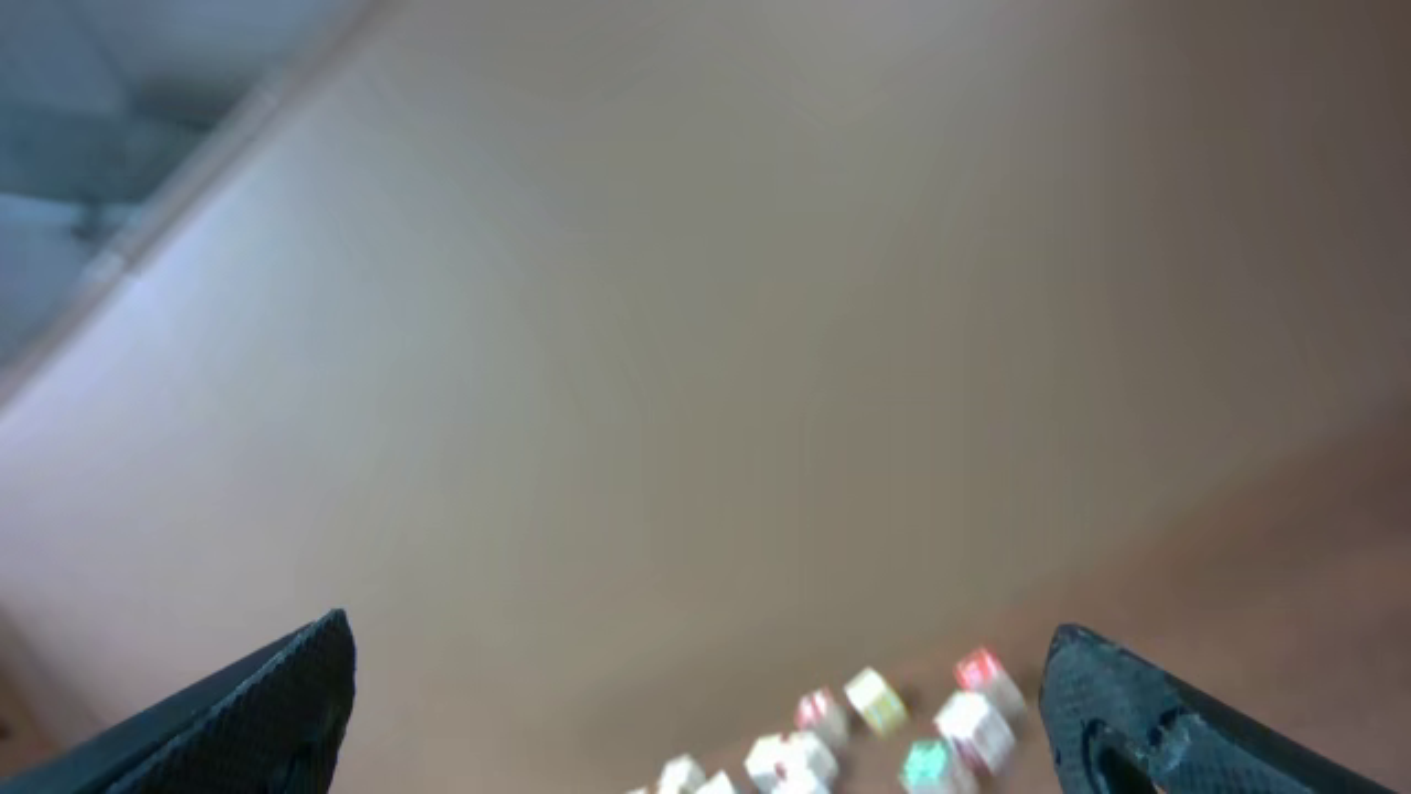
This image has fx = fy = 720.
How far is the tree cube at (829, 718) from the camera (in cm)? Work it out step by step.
Real size: about 4.3 cm
Endpoints: (800, 701), (847, 730)
Size in pixels = sqrt((847 - 800)^2 + (730 - 701)^2) = 55 px
Distance = focal length * real size / size in pixels = 720 * 4.3 / 55 = 56.3 cm
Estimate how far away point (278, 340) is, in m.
0.730
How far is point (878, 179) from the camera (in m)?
0.559
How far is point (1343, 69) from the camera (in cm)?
47.5
